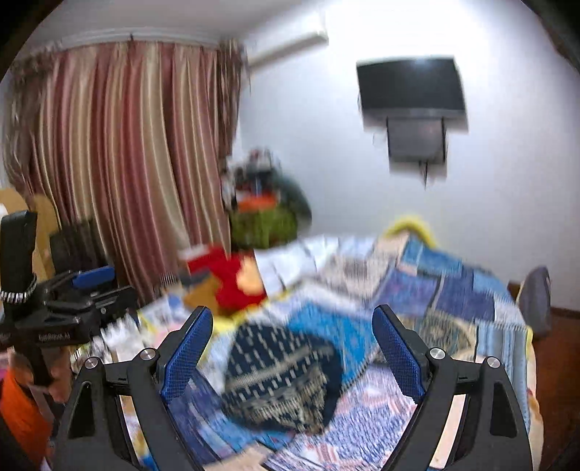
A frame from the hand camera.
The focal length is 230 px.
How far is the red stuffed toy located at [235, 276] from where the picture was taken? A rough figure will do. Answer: 0.79m
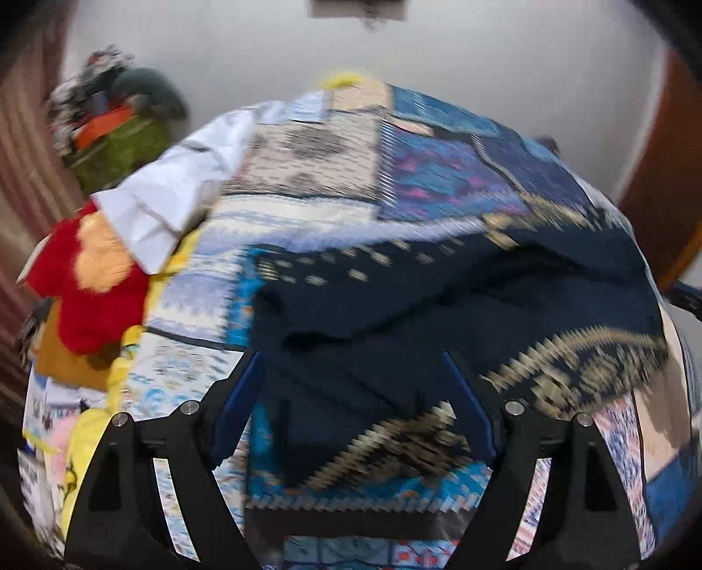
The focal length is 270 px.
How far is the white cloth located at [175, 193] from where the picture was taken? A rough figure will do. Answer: 0.35m
